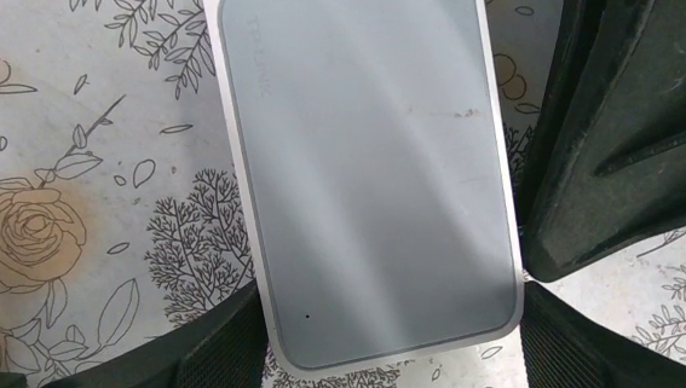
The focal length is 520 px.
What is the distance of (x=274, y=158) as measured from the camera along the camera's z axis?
0.432ft

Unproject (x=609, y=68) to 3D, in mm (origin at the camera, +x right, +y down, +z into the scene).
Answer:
(59, -28, 110)

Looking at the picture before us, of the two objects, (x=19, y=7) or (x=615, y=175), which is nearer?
(x=615, y=175)

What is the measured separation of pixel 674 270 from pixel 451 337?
92 millimetres

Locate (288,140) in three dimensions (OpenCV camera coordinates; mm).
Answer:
(-13, -13, 132)

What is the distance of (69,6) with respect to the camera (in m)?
0.15

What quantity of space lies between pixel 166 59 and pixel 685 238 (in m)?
0.18

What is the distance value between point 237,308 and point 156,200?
0.05 meters

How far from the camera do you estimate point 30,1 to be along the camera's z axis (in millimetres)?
149

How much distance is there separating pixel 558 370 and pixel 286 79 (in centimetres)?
9.2

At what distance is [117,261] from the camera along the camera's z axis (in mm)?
152

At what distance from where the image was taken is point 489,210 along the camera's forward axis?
0.13 meters

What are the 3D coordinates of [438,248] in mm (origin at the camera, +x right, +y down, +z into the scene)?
(25, 14, 134)

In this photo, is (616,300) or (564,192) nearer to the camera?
(564,192)

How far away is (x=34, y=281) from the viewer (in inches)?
5.91

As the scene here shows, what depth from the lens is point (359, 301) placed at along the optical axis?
0.13 m

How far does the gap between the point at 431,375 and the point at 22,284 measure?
0.391ft

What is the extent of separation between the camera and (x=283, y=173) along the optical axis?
0.13 metres

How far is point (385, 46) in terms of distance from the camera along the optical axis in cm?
13.1

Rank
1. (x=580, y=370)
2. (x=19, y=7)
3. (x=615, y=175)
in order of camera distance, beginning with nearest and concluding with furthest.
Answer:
(x=580, y=370) < (x=615, y=175) < (x=19, y=7)

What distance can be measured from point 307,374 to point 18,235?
0.284 ft

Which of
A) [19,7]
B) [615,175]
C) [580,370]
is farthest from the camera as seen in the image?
[19,7]

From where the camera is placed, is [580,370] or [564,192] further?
[564,192]
